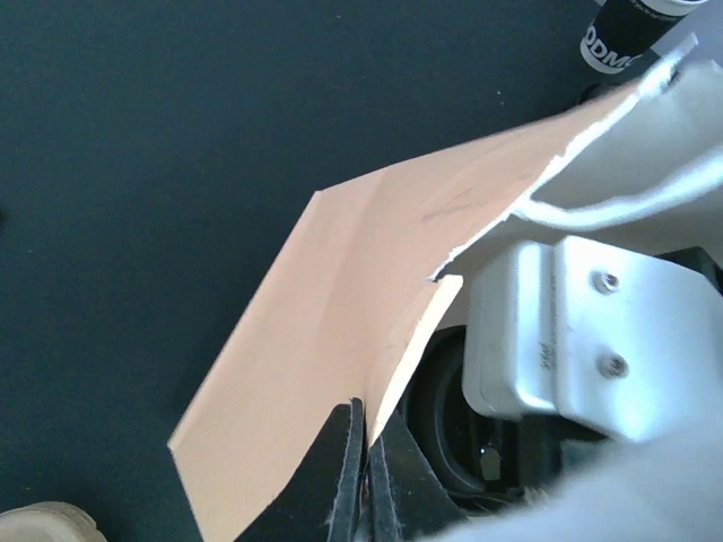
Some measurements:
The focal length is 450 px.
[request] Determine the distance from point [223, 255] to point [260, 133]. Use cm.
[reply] approx. 12.8 centimetres
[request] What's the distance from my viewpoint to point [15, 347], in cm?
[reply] approx. 33.9 centimetres
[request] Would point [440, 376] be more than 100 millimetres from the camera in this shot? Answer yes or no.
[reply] yes
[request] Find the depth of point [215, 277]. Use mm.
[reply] approx. 380 millimetres
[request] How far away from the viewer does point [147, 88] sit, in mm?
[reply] approx. 423 millimetres
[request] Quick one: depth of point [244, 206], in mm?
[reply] approx. 404 millimetres
